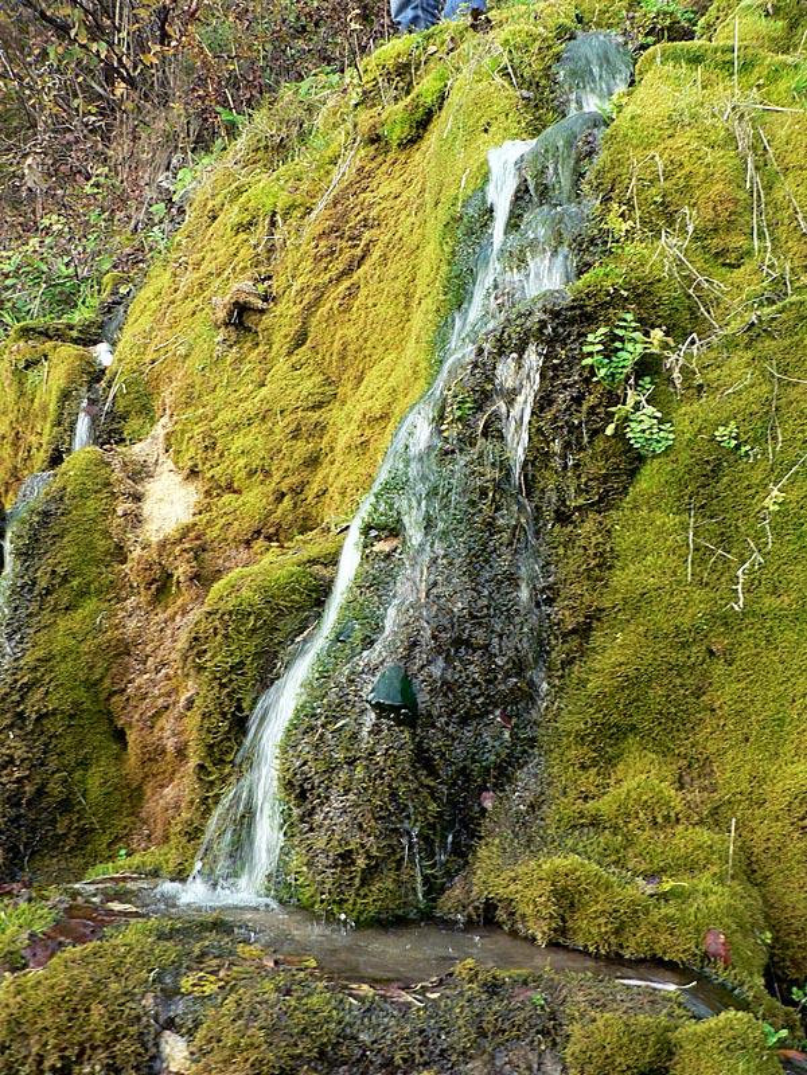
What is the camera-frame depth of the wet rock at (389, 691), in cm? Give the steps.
Opposite edges: (397, 664), (398, 724)
True span parallel to the image plane ≈ 24.5 cm
Apparent span = √((398 − 397)² + (724 − 664)²) = 60 px
Focal length ≈ 980 px
Distance = focal length × true span / apparent span = 980 × 24.5 / 60 = 400.2 cm
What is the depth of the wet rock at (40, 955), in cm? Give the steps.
Opposite edges: (26, 968), (55, 938)
True span parallel to the image plane ≈ 12.6 cm
Apparent span = √((55 − 26)² + (968 − 938)²) = 42 px
Distance = focal length × true span / apparent span = 980 × 12.6 / 42 = 294.0 cm
